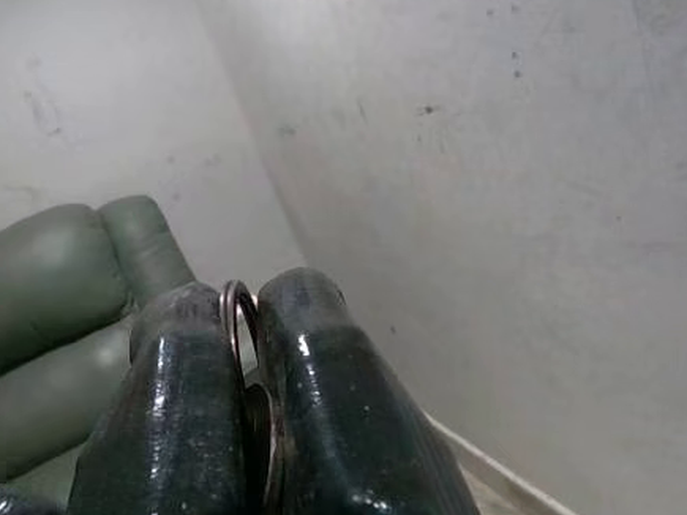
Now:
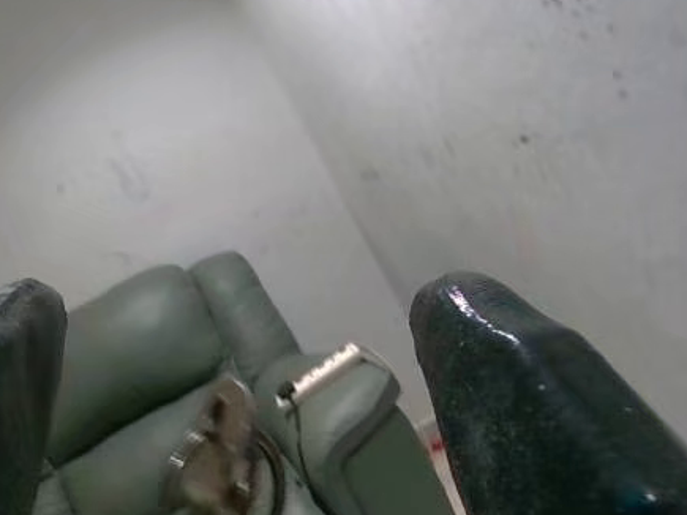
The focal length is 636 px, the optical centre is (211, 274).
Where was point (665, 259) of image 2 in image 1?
[538, 235]
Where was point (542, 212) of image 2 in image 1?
[438, 182]
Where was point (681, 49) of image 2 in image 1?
[571, 38]
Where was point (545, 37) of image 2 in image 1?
[457, 10]
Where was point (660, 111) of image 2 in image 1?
[549, 95]
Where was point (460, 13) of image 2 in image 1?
out of view
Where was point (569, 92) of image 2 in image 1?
[473, 67]
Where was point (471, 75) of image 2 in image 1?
[387, 40]
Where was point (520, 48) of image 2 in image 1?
[433, 18]
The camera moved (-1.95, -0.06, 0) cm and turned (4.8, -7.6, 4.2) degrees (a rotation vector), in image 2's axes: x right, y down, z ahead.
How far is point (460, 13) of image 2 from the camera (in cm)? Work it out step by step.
Same point in image 1: out of view, so can't triangulate
Estimated depth ≈ 91.0 cm
